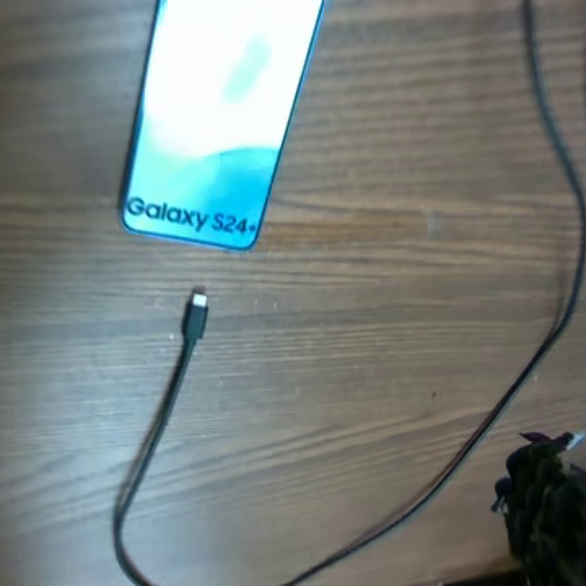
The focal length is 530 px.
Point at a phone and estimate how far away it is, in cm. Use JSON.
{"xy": [231, 46], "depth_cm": 24.6}
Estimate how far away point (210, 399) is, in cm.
33.6
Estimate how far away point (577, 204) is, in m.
0.340
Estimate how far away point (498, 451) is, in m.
0.423
